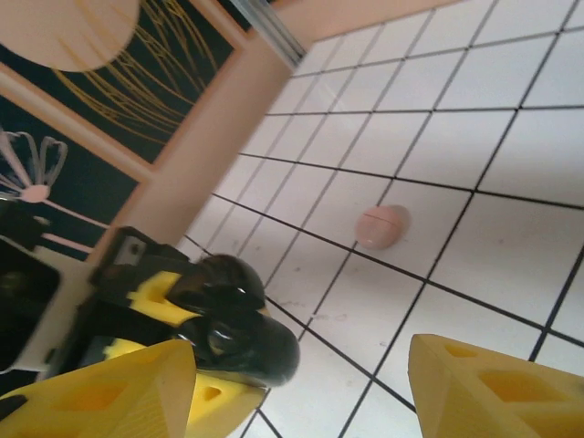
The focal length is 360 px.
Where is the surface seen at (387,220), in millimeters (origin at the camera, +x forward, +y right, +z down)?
(376, 100, -3)

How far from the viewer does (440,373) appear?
7.3 cm

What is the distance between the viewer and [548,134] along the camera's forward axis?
0.325 metres

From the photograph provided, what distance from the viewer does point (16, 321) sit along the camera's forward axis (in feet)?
0.444

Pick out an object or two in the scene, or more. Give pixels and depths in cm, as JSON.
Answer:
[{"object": "case", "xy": [242, 333], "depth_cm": 11.6}]

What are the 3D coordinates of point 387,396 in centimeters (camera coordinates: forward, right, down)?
(30.3, 8.1, 14.7)

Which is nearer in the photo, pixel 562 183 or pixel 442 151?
pixel 562 183

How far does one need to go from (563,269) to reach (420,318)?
0.114m

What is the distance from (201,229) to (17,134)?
0.341 metres

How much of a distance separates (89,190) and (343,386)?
1.938 ft

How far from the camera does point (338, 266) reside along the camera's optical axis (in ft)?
1.353

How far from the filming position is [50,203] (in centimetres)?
64.6

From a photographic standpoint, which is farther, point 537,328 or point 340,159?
point 340,159

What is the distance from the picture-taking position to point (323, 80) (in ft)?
2.189

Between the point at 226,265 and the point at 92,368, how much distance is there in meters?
0.053

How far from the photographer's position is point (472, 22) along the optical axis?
0.473 meters

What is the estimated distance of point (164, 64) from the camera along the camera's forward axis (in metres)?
0.703

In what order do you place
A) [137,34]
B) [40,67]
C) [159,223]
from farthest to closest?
[159,223], [137,34], [40,67]
